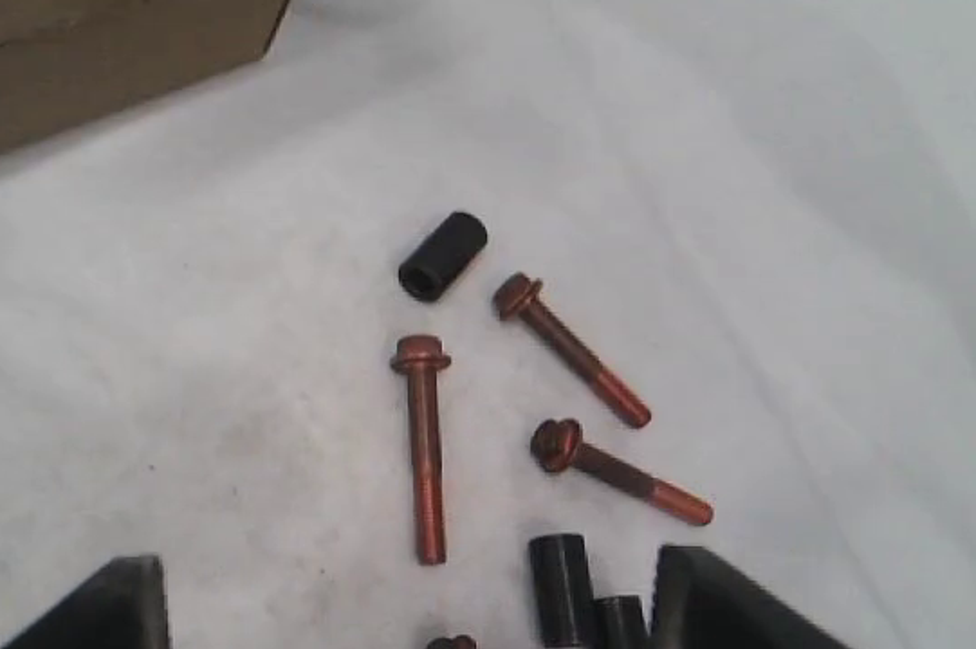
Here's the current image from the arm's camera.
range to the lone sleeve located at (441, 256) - 31cm
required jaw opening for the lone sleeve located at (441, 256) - 2cm
